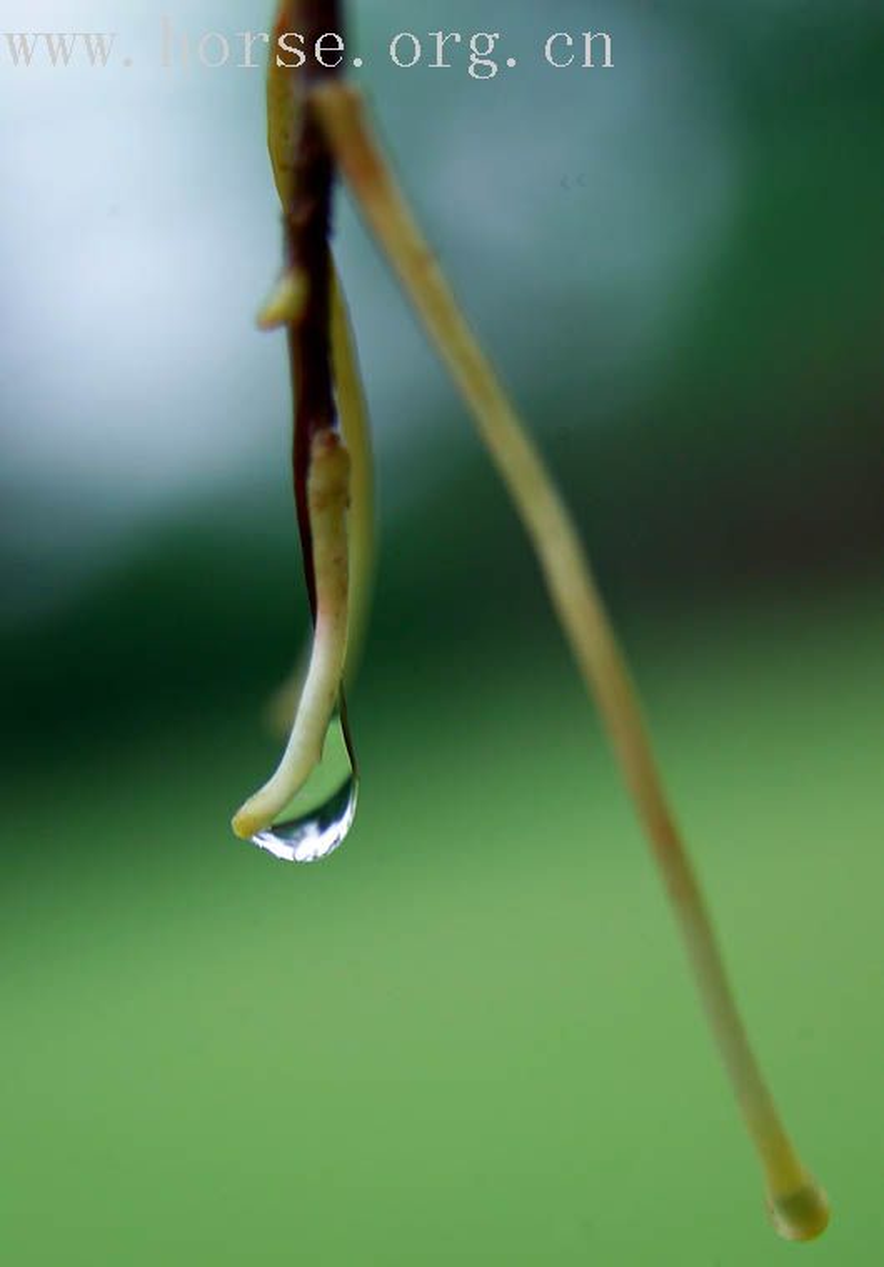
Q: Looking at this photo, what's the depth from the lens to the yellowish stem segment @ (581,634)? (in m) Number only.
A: 0.054
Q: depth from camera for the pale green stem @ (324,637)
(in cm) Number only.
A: 6.2
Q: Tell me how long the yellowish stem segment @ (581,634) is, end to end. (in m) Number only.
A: 0.029
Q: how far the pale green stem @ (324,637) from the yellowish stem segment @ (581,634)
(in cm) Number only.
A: 1.1
